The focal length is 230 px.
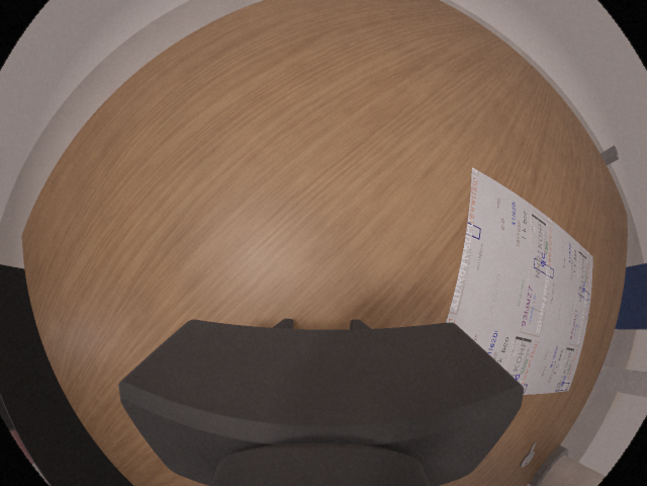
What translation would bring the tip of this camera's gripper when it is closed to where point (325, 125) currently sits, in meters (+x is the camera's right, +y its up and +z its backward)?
(0.003, 0.165, -0.034)

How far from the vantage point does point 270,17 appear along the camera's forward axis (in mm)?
234

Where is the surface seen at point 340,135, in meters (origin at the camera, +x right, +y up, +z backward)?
(0.015, 0.095, -0.186)

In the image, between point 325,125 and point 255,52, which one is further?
point 255,52

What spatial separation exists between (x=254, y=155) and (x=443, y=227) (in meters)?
0.172

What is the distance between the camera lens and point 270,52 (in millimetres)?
211

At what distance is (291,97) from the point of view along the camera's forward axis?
19.4 cm

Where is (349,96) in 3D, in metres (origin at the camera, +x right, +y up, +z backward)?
(0.026, 0.147, -0.196)

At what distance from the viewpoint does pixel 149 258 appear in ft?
0.528

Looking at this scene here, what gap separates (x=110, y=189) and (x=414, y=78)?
0.378 metres

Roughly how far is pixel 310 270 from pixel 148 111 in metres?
0.283

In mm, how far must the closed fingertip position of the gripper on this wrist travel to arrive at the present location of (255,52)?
321

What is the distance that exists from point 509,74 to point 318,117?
0.400 m

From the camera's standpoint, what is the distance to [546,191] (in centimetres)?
18.8

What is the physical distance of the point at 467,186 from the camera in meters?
0.182

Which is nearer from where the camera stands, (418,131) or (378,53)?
(418,131)

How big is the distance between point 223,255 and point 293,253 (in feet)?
0.180

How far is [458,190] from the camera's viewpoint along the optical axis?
180 mm

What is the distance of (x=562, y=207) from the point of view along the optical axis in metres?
0.186

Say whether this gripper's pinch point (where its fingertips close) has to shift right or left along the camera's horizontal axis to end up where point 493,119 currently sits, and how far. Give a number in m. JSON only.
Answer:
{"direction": "right", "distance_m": 0.218}

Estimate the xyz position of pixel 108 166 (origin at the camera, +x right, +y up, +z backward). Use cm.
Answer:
(-26.2, 9.3, -17.8)

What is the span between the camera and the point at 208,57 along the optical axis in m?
0.212

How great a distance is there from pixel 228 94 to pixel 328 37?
0.161 meters
